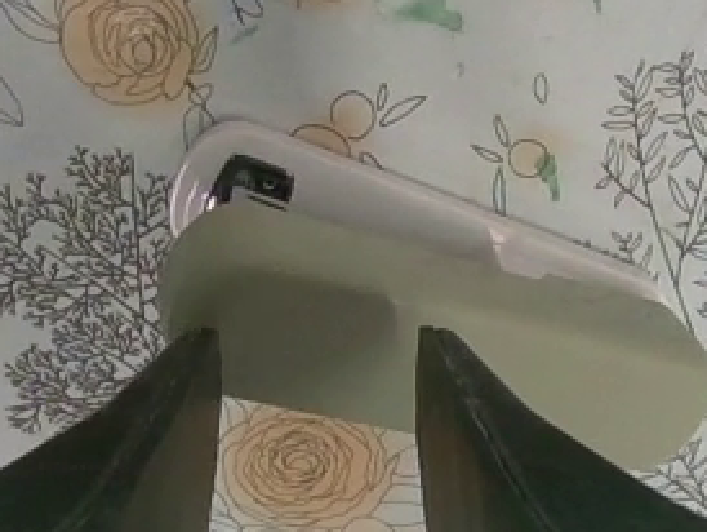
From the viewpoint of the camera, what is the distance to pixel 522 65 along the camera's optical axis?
195 mm

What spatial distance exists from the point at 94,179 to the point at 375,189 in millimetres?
56

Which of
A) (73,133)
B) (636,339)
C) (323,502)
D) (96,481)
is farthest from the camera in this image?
(323,502)

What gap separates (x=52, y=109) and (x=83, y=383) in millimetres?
63

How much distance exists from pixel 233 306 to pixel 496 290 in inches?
1.79

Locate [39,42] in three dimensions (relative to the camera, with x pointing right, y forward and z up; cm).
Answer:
(-5.9, 18.8, 4.2)

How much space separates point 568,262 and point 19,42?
0.380 feet

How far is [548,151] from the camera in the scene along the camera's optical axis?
203mm

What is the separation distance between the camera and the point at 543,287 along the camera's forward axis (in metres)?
0.179

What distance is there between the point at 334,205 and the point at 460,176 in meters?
0.027

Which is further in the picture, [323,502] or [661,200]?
[323,502]

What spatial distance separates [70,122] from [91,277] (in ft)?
0.112

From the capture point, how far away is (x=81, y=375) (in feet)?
0.730

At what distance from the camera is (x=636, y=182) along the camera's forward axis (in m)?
0.208

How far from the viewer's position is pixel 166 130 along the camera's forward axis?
197 mm

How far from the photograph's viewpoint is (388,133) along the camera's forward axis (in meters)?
0.200

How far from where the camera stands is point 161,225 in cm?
20.7

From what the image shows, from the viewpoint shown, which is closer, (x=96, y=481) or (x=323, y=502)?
(x=96, y=481)

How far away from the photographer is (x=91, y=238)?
0.207 metres

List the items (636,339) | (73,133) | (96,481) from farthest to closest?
(73,133)
(636,339)
(96,481)

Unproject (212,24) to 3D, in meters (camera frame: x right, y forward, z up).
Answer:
(-0.026, 0.188, 0.045)

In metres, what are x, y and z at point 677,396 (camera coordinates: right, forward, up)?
(0.057, 0.181, -0.023)

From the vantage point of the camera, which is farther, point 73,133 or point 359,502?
point 359,502
